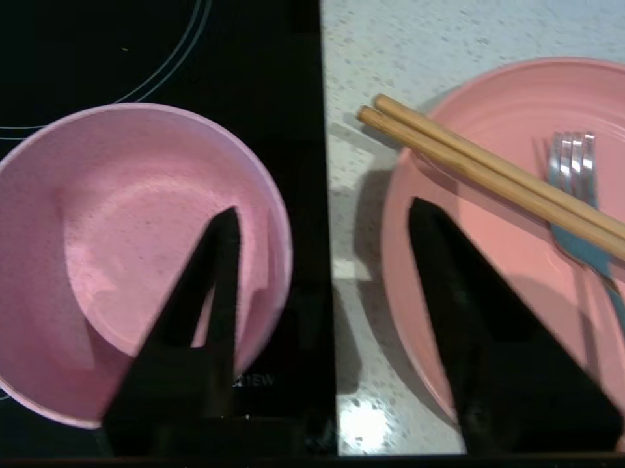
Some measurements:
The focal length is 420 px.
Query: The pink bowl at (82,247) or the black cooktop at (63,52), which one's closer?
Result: the pink bowl
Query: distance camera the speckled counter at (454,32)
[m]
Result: 0.244 meters
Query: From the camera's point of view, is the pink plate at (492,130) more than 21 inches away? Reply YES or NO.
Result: NO
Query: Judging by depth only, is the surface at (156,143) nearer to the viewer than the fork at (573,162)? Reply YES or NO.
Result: YES
